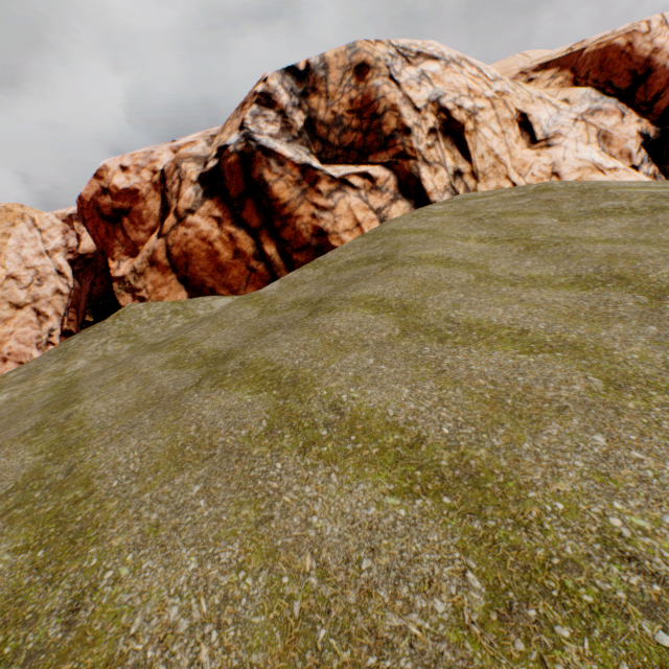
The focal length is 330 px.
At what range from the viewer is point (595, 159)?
24.3 m

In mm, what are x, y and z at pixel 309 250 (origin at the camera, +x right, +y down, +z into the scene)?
(-1421, -4866, 19344)

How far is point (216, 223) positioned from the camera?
20594 mm

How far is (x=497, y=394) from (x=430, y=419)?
3.15 ft

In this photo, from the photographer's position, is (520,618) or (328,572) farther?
(328,572)

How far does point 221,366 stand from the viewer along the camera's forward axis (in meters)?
7.29

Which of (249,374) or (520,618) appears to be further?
(249,374)

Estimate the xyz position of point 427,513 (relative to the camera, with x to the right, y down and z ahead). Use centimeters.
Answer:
(80, 156, 291)

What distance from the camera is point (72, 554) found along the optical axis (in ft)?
11.2

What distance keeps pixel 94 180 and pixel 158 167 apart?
5.14m

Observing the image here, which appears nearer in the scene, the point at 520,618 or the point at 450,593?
the point at 520,618

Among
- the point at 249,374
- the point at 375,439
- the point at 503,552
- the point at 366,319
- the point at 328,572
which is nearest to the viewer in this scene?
the point at 503,552

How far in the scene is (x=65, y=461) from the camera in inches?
216

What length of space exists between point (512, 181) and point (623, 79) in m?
15.7

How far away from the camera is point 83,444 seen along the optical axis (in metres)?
5.91

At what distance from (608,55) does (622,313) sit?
116 ft

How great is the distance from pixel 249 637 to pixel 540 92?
3826 cm

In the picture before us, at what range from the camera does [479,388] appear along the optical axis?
4398 millimetres

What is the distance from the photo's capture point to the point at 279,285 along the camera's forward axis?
518 inches

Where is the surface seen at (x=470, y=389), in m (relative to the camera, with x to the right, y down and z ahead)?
(1.80, 0.72, 4.41)

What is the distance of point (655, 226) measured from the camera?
9328 mm

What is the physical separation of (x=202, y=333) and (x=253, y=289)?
33.4 feet

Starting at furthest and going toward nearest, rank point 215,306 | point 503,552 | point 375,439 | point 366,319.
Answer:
point 215,306 → point 366,319 → point 375,439 → point 503,552
